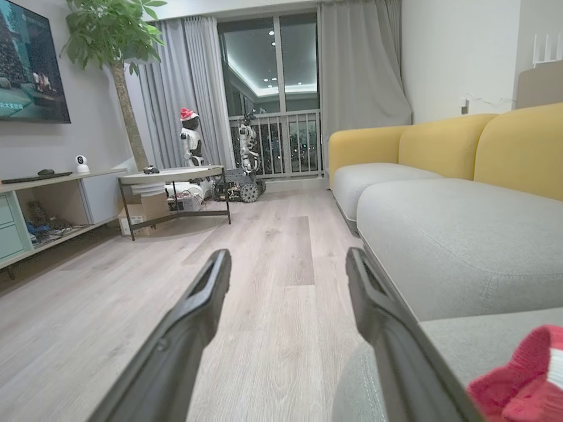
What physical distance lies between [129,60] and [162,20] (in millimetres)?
983

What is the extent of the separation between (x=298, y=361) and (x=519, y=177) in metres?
1.160

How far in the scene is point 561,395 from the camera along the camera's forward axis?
0.502 feet

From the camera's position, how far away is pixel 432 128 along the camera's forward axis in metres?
2.043

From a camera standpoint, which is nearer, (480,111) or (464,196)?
(464,196)

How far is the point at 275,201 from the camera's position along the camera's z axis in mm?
3184

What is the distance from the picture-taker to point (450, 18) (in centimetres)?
235.7

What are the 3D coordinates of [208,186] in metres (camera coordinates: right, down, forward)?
(-0.904, -0.301, 3.646)

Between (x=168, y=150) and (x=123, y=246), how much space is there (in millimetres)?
1792

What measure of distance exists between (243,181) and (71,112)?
1.649m

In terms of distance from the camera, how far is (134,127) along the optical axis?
278.4 centimetres

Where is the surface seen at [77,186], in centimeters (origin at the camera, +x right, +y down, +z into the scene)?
(-136.9, -16.2, 197.4)

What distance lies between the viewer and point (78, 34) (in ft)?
7.649

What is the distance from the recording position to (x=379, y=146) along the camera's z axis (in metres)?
2.785

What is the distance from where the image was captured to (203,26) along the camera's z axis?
3.419 meters

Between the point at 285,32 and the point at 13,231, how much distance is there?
3560 mm

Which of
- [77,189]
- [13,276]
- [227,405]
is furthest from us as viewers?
[77,189]

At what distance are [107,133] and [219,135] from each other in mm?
1308

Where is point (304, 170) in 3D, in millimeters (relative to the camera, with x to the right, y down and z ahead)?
(323, -561, 4096)

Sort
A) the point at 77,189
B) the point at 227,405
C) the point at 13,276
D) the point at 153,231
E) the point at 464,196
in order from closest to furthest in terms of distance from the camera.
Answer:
the point at 227,405
the point at 464,196
the point at 13,276
the point at 77,189
the point at 153,231

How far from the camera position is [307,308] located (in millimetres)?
1068

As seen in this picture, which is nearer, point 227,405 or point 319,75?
point 227,405

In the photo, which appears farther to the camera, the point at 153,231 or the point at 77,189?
the point at 153,231
